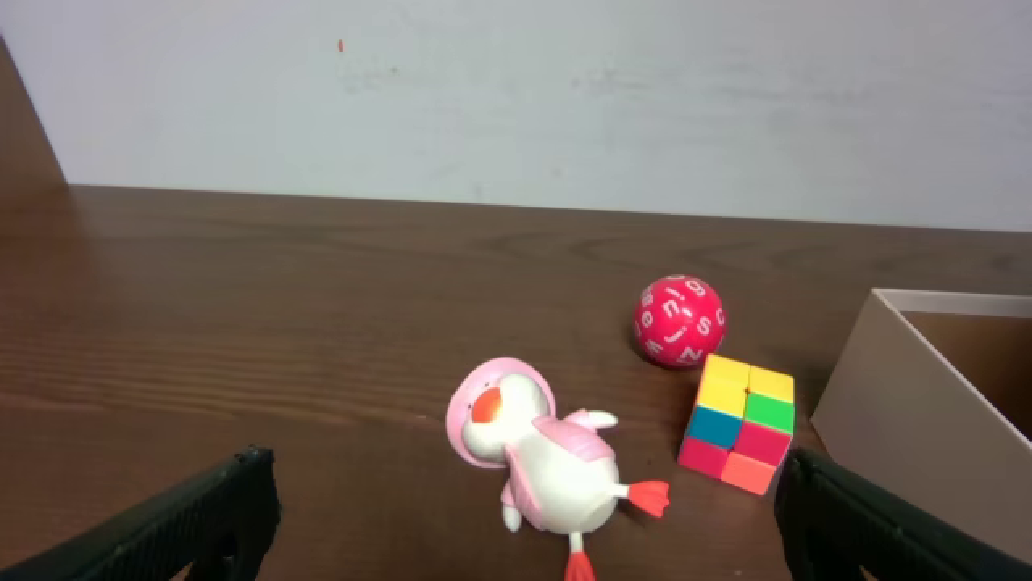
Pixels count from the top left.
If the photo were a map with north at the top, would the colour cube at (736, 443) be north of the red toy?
no
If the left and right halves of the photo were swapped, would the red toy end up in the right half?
no
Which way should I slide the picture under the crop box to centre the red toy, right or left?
left
